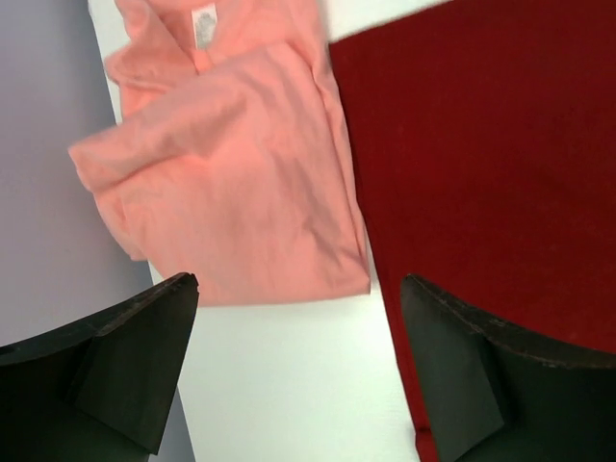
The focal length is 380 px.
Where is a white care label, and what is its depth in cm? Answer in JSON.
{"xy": [204, 16], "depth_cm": 32.1}
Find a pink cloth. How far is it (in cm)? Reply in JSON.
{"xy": [221, 180], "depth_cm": 30.5}
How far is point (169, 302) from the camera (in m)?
0.123
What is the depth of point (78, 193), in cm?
37.4
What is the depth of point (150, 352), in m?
0.108
